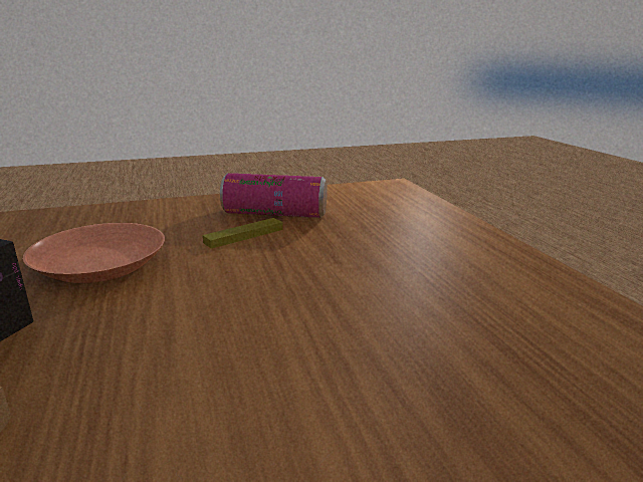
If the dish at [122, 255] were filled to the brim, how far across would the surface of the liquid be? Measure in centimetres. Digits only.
12.7

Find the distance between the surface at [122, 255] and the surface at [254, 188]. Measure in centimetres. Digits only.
18.3

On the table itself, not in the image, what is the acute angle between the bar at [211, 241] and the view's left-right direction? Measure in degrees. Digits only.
39

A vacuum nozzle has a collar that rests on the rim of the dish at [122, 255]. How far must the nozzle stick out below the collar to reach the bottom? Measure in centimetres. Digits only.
1.5

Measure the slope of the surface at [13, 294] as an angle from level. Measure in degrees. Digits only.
90

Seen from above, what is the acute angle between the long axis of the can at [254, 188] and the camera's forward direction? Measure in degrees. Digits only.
83

